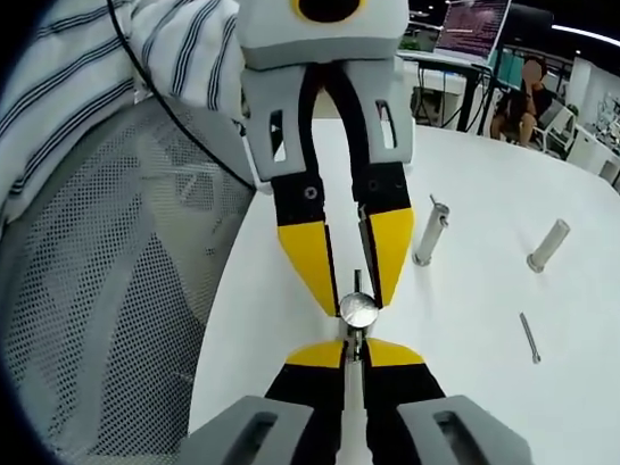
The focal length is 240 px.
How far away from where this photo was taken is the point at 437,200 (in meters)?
0.268

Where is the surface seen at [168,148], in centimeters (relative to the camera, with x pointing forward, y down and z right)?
(20.7, -8.5, -14.8)

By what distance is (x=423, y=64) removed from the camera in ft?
1.506

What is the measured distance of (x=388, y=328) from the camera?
164mm

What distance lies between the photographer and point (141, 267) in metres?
0.167

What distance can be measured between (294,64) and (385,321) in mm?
179

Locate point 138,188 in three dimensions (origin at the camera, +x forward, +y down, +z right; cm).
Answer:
(17.8, -4.0, -16.0)

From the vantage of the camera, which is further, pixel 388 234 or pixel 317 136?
pixel 317 136

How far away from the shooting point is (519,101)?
117.0 cm

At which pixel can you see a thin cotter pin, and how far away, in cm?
(355, 343), 11.3 cm

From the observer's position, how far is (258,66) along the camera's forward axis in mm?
96

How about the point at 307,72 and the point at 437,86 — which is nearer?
the point at 307,72

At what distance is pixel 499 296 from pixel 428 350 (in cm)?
9.5

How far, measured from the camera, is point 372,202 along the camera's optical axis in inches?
4.07

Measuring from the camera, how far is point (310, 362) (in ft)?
0.281

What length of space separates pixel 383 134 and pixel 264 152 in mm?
56

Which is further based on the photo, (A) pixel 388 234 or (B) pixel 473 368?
(B) pixel 473 368

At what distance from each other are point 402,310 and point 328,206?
143 mm
